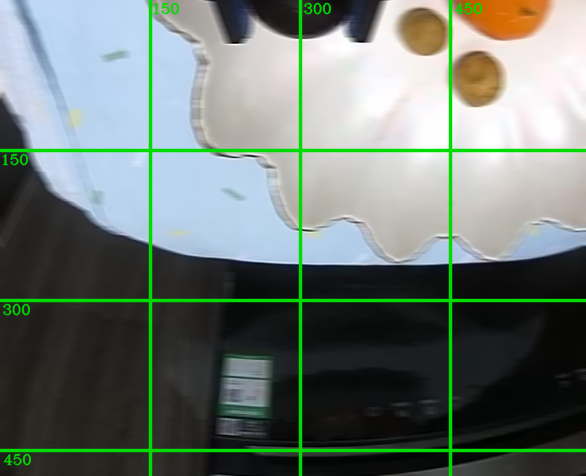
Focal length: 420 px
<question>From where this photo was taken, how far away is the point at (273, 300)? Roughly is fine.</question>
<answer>44 cm</answer>
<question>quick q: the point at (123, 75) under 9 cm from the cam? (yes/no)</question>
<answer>no</answer>
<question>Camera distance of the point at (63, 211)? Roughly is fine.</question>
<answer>50 cm</answer>
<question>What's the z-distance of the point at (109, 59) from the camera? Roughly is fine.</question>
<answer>19 cm</answer>
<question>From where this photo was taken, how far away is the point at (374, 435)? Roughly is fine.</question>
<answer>35 cm</answer>
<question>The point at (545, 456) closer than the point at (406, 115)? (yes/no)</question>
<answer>no</answer>
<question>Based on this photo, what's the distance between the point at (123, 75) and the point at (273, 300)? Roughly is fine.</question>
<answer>29 cm</answer>
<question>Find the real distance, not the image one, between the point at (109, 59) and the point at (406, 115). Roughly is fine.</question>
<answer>16 cm</answer>
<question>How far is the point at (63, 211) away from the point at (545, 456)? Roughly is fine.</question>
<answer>63 cm</answer>
